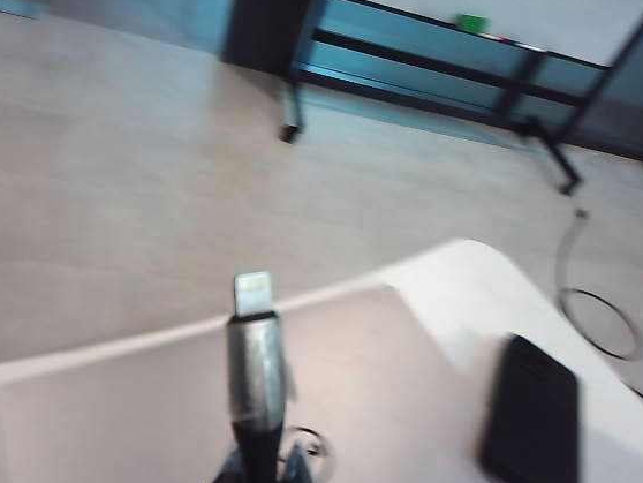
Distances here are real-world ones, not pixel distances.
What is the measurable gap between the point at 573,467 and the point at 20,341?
1.046 m

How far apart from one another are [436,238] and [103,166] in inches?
42.13

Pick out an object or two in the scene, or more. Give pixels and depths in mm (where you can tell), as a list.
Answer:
- charging cable [258, 371]
- closed silver Dell laptop [148, 429]: 320 mm

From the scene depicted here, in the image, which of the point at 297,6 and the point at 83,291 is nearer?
the point at 83,291

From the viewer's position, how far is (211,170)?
1669 millimetres

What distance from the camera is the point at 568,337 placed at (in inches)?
21.41

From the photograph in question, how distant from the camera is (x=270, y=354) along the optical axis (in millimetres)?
90

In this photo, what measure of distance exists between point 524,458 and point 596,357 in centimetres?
20.2

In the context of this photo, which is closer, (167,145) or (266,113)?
(167,145)

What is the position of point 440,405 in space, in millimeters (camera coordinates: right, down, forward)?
(93, 127, 405)

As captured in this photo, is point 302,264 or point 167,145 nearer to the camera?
point 302,264

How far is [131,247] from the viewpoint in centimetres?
133.6

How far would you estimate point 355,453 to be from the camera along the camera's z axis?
352 mm

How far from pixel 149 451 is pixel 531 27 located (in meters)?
2.123

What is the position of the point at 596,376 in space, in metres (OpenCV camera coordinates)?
(0.269, 0.132, 0.514)

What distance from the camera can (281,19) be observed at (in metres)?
2.108

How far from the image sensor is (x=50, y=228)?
1.300 metres

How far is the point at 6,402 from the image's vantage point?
30.6 cm
